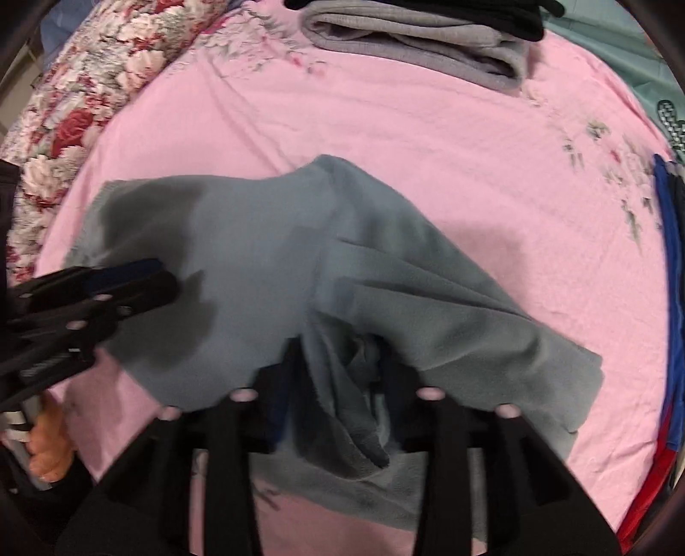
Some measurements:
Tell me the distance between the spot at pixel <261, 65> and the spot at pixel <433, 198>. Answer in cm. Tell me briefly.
Roughly 22.8 cm.
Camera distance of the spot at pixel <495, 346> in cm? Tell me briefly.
Around 11.3 cm.
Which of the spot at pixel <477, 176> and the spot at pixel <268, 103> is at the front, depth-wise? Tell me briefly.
The spot at pixel <477, 176>, I think.
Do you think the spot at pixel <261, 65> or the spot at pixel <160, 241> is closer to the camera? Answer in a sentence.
The spot at pixel <160, 241> is closest.
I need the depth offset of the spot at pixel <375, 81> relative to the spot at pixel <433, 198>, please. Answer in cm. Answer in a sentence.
It's 2.7 cm farther away.
